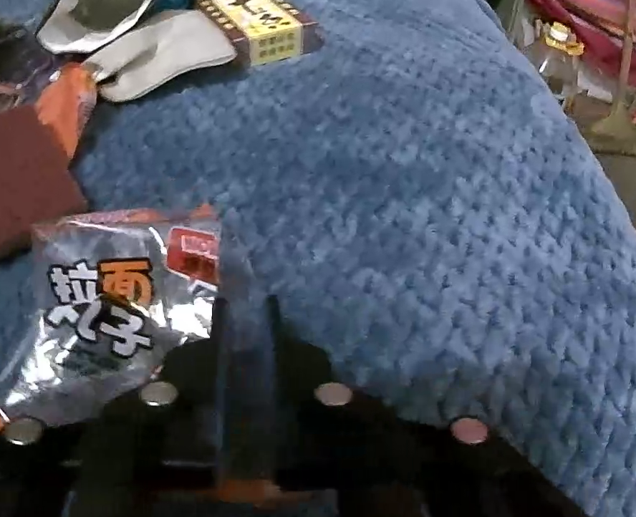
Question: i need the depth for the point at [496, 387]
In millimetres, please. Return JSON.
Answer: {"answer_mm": 139}

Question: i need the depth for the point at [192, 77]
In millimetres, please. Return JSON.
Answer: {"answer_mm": 238}

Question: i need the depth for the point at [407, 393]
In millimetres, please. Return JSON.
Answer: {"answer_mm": 137}

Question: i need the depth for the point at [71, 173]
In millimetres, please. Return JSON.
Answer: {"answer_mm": 184}

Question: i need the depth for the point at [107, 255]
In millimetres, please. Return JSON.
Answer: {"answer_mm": 126}

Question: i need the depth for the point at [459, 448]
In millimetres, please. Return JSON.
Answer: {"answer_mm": 73}

